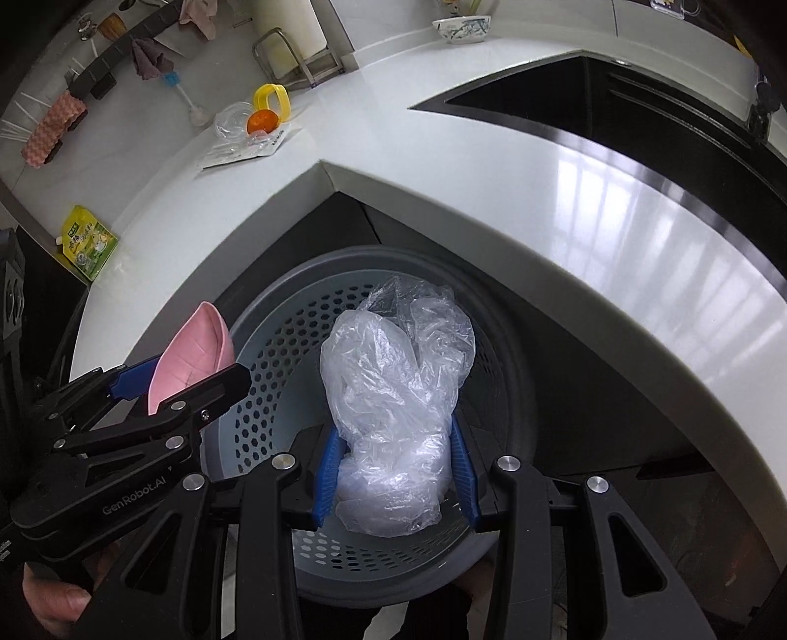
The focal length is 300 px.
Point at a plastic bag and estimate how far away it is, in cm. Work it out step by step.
Pixel: (397, 356)
Edge pixels: (327, 393), (450, 417)
Size in the image = √((450 − 327)² + (417 − 393)²) = 125 px
Actual size ≈ 4.5 cm
Depth = focal length × actual size ÷ size in the image = 300 × 4.5 ÷ 125 = 10.8 cm
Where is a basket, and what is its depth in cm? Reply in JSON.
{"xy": [343, 567], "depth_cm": 16.9}
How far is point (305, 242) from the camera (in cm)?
26.0
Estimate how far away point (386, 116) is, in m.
0.222
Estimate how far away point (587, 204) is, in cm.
11.4
